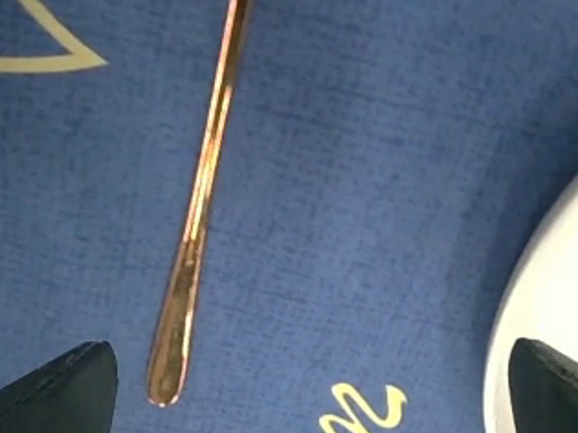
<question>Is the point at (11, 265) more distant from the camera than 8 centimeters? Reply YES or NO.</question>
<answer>YES.</answer>
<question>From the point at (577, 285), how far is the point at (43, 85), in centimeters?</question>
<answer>Approx. 15.8 centimeters.</answer>
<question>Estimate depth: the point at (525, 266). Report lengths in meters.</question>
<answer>Approx. 0.186 meters.</answer>
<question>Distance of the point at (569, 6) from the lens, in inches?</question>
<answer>Approx. 7.1 inches.</answer>
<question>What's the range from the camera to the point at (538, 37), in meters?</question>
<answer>Approx. 0.182 meters.</answer>
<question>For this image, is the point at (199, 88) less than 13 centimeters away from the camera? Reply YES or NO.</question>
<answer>NO.</answer>
